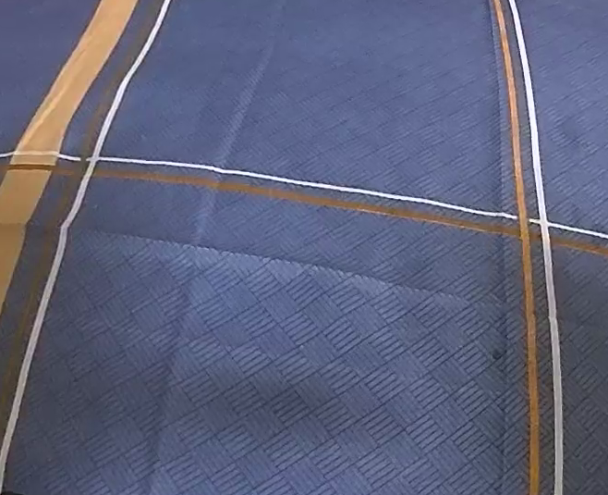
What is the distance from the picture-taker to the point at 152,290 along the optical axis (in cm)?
21.0

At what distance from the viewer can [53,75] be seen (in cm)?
28.0

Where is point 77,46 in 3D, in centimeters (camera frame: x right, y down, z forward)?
(-12.6, -11.9, 29.3)

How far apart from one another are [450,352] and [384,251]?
0.047 m

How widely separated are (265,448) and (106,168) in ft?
0.466

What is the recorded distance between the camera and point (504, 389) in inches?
7.39

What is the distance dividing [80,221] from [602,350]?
21.7cm

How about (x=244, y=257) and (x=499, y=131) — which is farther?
(x=499, y=131)

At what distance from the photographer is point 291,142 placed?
0.247 m

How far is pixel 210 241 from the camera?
0.724 ft

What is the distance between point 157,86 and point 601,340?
0.757 ft

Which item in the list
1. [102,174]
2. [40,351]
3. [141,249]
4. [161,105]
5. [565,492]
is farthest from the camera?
[161,105]

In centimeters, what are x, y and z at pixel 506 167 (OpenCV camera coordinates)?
(8.9, -3.7, 23.9)

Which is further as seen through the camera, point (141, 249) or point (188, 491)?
point (141, 249)

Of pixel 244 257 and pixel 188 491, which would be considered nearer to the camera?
pixel 188 491

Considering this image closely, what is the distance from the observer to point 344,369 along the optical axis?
192mm

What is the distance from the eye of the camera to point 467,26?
0.950 ft

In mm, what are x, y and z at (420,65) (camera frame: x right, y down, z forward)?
(59, -92, 272)

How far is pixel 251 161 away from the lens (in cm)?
24.1

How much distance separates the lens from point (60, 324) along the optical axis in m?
0.203

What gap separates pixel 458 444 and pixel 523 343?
0.046 meters

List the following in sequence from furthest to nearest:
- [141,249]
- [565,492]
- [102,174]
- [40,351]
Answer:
1. [102,174]
2. [141,249]
3. [40,351]
4. [565,492]

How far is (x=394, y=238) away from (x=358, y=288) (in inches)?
1.04
